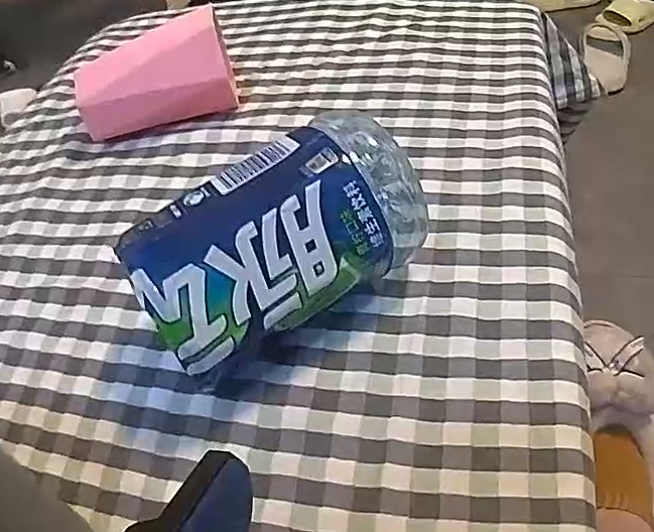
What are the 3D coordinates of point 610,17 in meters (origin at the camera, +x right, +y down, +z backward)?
(0.695, -0.655, -1.387)

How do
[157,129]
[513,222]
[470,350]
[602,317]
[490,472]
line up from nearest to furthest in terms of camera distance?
[490,472] → [470,350] → [513,222] → [157,129] → [602,317]

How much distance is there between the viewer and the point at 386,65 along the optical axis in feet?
1.287

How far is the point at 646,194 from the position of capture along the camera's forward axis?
983 millimetres

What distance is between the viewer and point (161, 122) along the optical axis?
37.6 cm

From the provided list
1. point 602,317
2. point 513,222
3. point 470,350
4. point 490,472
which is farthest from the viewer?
point 602,317

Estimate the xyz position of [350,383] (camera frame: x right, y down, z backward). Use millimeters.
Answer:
(8, 45, -235)

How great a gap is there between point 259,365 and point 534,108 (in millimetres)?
216

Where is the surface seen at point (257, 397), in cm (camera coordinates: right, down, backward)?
(-2.8, 5.0, -23.8)

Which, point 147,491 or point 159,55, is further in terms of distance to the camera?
point 159,55

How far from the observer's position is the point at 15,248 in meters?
0.326

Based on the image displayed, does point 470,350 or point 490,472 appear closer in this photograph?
point 490,472

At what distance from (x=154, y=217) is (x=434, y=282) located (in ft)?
0.388

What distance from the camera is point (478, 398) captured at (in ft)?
0.720

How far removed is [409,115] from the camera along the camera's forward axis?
0.349m

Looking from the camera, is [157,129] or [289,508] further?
[157,129]

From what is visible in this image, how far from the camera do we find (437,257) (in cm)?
27.0

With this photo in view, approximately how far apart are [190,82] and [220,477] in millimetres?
296

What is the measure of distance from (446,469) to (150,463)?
0.113 m

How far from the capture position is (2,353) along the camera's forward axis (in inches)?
10.99

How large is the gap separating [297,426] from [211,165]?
17.5cm

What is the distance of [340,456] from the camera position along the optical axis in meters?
0.214

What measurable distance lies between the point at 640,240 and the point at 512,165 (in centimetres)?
73.8
